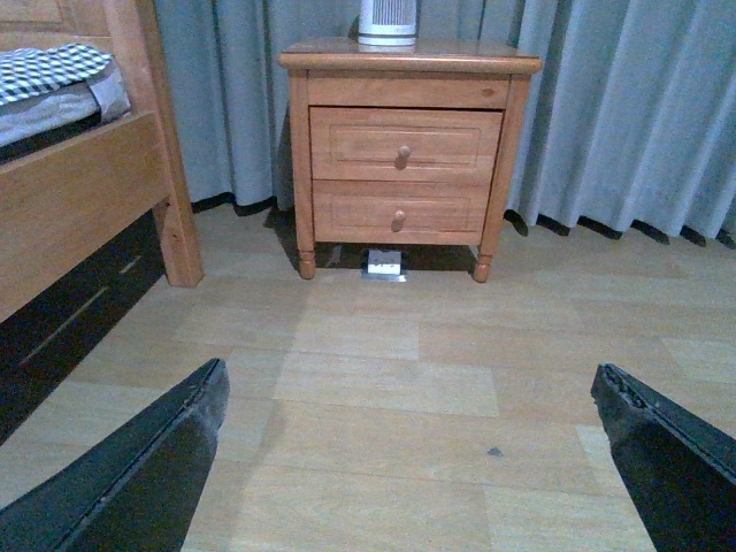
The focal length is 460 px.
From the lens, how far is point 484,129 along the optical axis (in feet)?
2.96

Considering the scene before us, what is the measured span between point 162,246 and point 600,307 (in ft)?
3.23

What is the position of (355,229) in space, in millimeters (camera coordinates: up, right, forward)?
(117, -26, 1016)

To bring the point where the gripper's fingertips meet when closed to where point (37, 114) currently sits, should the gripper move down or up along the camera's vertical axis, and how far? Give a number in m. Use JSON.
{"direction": "up", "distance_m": 0.259}

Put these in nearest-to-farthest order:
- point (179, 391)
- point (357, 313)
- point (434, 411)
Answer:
point (179, 391) < point (434, 411) < point (357, 313)

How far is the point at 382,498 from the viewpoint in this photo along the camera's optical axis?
0.63 m

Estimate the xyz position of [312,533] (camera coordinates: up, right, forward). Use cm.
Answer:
(-32.1, -7.1, 58.4)

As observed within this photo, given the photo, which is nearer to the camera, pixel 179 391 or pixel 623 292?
pixel 179 391

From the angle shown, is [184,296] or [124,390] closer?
[124,390]

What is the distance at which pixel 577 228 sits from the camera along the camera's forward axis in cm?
138.3

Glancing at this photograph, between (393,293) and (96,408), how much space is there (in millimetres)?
622

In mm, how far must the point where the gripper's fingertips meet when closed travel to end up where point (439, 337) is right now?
841

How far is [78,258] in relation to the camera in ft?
2.27

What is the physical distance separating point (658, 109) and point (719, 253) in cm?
47.8

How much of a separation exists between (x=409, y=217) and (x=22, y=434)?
0.79 m

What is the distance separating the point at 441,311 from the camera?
1005 mm

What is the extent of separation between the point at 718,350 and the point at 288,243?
1.01m

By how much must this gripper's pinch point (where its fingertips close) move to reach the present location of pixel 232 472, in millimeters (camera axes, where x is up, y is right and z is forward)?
(-251, -203, 555)

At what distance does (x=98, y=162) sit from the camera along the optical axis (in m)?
0.71

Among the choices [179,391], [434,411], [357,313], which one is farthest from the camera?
[357,313]

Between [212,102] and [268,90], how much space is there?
165 millimetres

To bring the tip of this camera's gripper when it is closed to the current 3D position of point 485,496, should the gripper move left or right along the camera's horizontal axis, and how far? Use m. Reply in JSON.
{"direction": "right", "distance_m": 0.155}

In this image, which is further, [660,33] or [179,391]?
[660,33]

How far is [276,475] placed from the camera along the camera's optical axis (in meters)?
0.65

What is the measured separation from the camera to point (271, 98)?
45.89 inches

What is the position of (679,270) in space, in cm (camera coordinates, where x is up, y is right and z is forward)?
(3.0, 80.4, 117.4)

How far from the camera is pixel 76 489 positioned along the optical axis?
6.4cm
